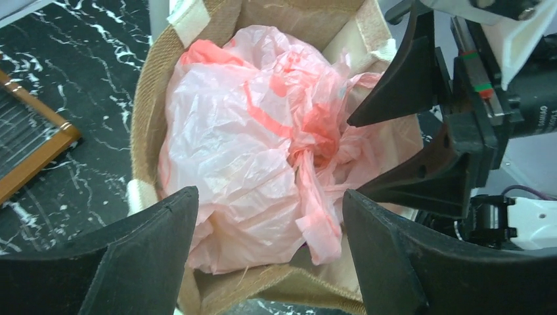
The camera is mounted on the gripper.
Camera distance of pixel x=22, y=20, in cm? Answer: around 41.8 cm
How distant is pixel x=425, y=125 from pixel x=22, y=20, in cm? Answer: around 75.1 cm
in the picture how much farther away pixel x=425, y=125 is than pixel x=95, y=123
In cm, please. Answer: around 21.5 cm
